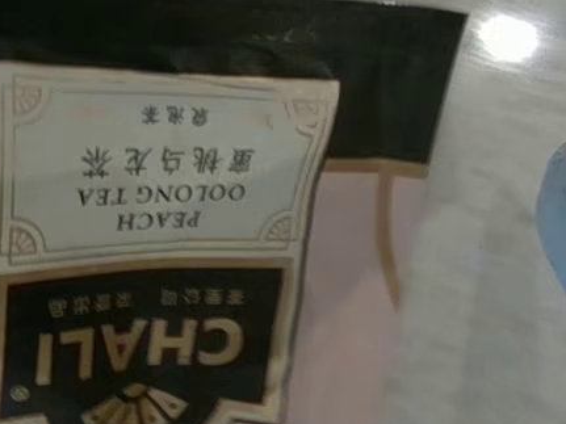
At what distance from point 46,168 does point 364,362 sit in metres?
0.06

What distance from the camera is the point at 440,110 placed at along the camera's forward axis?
0.427 ft

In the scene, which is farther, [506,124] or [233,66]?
[506,124]

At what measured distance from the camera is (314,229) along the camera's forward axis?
0.12m

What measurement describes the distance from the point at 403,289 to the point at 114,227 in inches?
1.92

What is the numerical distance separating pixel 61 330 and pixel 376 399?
5.5 cm

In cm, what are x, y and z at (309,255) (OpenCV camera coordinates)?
(0.3, 0.6, 12.6)

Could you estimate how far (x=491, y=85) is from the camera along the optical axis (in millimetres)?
134

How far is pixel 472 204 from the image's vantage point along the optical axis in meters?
0.14

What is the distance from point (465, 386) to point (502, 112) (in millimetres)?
48

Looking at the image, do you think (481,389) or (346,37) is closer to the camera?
(346,37)

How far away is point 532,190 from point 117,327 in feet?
0.22

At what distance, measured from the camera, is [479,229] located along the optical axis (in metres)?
0.14

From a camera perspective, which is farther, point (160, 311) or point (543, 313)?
point (543, 313)

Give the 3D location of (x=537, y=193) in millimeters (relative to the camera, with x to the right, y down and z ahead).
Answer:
(39, -3, 142)

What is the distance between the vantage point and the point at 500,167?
0.14 metres

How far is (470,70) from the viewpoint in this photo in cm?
13.2

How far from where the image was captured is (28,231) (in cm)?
11.5

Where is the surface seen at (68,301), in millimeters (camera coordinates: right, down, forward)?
(-31, 13, 121)

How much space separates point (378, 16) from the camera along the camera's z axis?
121mm

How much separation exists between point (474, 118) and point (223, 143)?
0.04 metres
